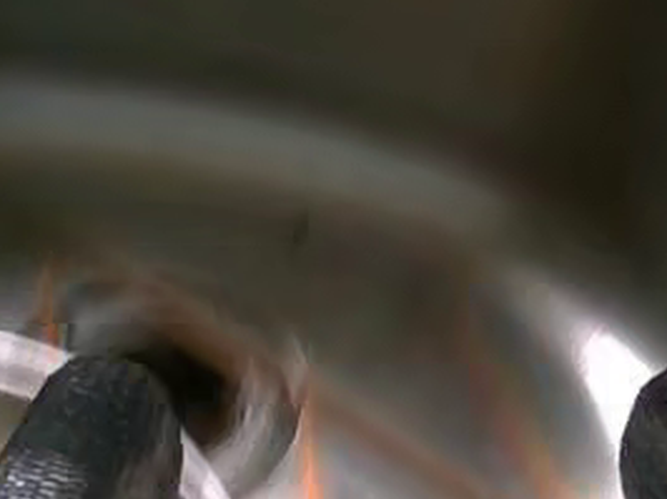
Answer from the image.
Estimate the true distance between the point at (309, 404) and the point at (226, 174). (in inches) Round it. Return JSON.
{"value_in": 4}

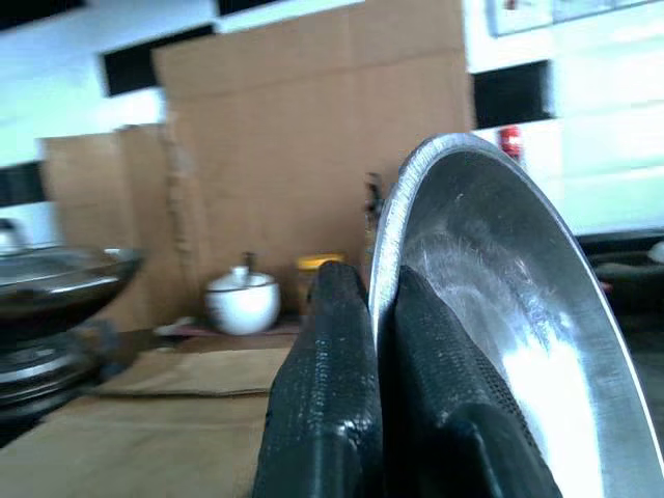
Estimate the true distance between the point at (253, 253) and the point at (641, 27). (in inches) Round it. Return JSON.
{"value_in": 28}

